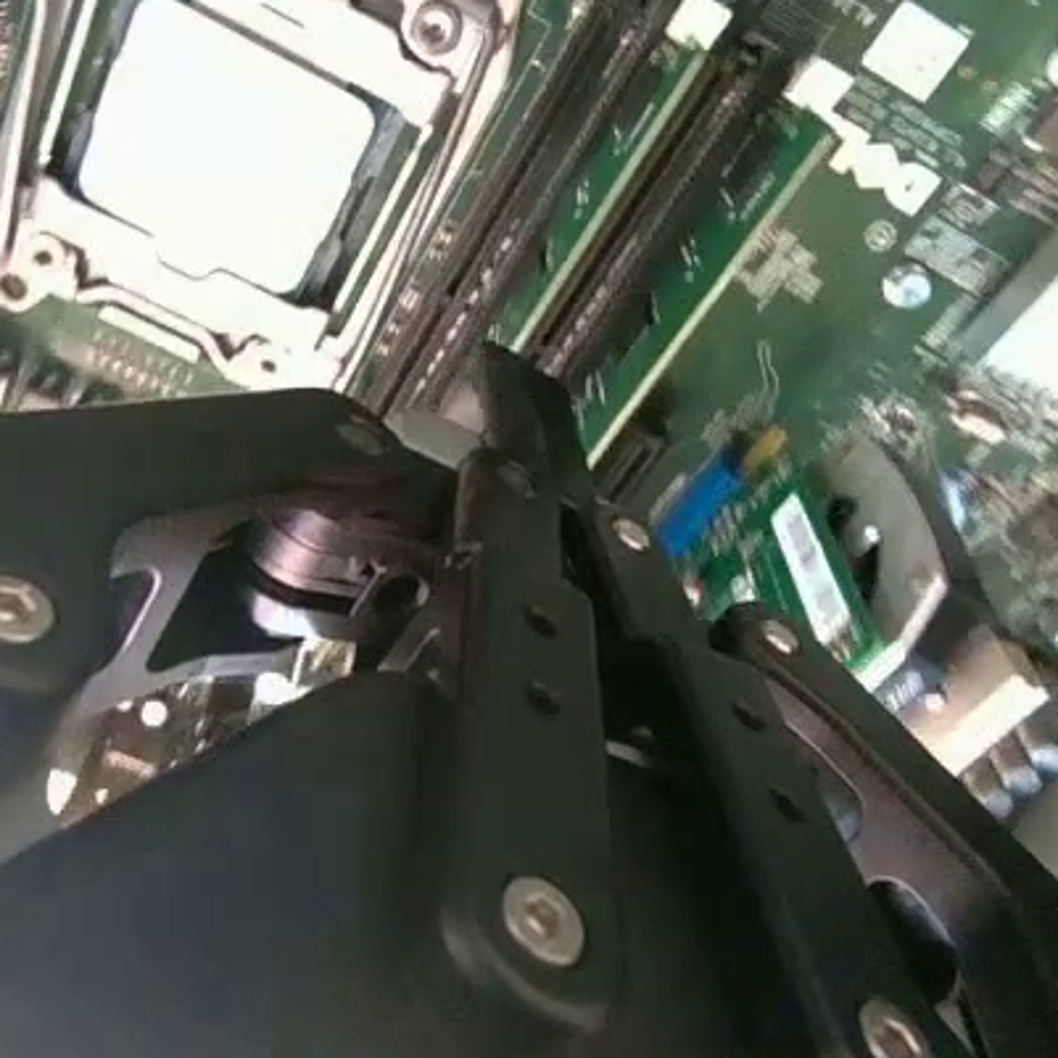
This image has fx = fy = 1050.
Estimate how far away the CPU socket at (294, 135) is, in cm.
17.8
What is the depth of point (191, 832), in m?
0.07
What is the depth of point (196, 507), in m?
0.10
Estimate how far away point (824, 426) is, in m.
0.21
